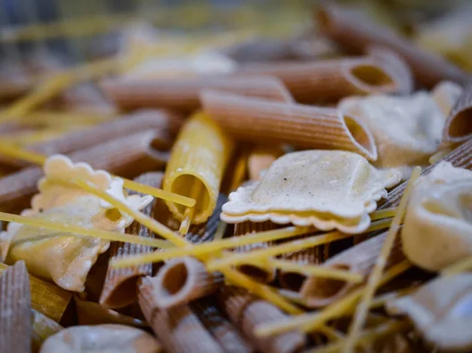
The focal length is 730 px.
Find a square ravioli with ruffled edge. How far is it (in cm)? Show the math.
Location: (314, 192)
Opposite edges: (223, 205), (398, 180)
Size in pixels = √((398 − 223)² + (205 − 180)²) = 177 px
Actual size ≈ 3.7 cm
Depth = focal length × actual size / size in pixels = 730 × 3.7 / 177 = 15.3 cm
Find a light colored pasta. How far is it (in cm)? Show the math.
Location: (288, 123)
Opposite edges: (202, 105), (374, 143)
Size in pixels = √((374 − 202)² + (143 − 105)²) = 176 px
Actual size ≈ 4.1 cm
Depth = focal length × actual size / size in pixels = 730 × 4.1 / 176 = 17.0 cm
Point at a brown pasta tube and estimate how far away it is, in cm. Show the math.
Location: (189, 90)
Opposite edges: (105, 92), (284, 86)
Size in pixels = √((284 − 105)² + (92 − 86)²) = 179 px
Actual size ≈ 4.9 cm
Depth = focal length × actual size / size in pixels = 730 × 4.9 / 179 = 20.0 cm
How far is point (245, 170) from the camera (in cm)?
17.8
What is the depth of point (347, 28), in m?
0.217
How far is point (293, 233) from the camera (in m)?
0.144
